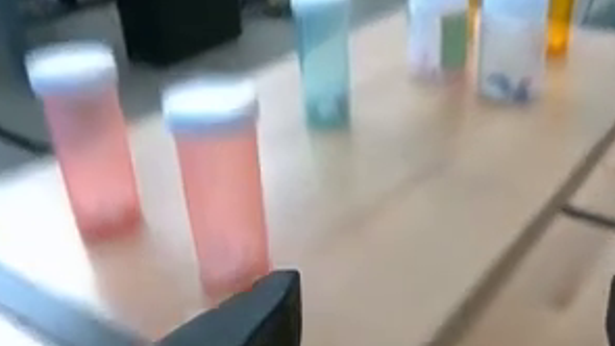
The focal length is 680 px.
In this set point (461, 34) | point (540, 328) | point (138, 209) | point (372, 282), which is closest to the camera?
point (372, 282)

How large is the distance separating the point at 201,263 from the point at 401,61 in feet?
0.719

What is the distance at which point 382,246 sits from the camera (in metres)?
0.234

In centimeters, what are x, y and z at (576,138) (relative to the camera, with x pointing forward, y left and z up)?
(29.6, -12.3, 1.6)

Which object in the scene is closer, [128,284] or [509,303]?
[128,284]

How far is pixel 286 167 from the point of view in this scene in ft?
0.954

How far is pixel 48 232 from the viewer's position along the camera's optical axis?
0.260 meters

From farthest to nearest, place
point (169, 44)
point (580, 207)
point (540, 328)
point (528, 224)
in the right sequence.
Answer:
point (169, 44)
point (580, 207)
point (540, 328)
point (528, 224)

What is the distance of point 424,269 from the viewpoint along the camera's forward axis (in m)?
0.219

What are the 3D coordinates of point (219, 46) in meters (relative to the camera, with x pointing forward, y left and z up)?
(3.570, 0.431, 0.642)

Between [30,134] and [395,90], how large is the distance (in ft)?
8.860

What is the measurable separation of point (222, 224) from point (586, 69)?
256mm

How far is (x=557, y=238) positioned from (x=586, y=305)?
0.252ft

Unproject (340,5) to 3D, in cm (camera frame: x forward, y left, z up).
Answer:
(30.5, -1.6, 7.5)

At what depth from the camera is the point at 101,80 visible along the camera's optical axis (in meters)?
0.233

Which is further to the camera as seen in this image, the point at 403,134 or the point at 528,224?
the point at 403,134

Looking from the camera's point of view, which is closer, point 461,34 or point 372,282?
point 372,282

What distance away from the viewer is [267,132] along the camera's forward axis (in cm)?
32.4

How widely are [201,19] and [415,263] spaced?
3.385m

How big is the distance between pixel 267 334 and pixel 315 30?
23.7 centimetres

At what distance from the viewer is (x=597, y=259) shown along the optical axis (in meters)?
0.449

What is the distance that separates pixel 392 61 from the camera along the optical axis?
40.0cm

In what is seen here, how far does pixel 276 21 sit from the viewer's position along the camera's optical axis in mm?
3885
